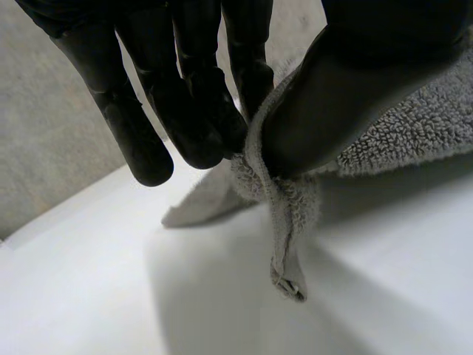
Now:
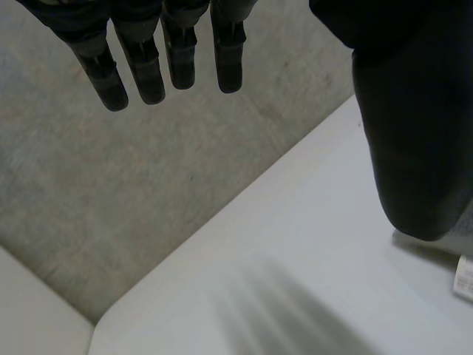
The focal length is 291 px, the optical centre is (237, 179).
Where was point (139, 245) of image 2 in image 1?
[69, 161]
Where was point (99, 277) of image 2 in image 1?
[16, 188]
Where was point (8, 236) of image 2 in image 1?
out of view
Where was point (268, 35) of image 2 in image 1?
out of view
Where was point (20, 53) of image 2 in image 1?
out of view
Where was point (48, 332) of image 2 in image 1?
out of view
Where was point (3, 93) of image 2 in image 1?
out of view
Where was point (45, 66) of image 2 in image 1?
out of view
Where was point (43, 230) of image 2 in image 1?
out of view
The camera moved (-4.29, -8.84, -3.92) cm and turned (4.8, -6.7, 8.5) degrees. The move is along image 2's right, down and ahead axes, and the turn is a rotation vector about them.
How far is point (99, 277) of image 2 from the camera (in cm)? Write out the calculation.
Same point in image 1: (16, 188)
Lens distortion: small
With the camera's turn undone = (16, 188) rotated by (-4.8, 6.7, -8.5) degrees = (69, 239)
Disparity in y = 239 - 277 = -38 px
Pixels from centre = 239 - 179 = 60 px
Depth = (focal length * move down - pixels from centre * move ahead) / disparity = (291 * (-8.84) - 60 * (-3.92)) / (-38) = (-2572.44 - (-235.2)) / (-38) = -2337.24 / (-38) = 61.5 cm
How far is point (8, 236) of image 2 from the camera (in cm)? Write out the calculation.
Same point in image 1: out of view, so can't triangulate
Depth by eye ≈ 55.0 cm
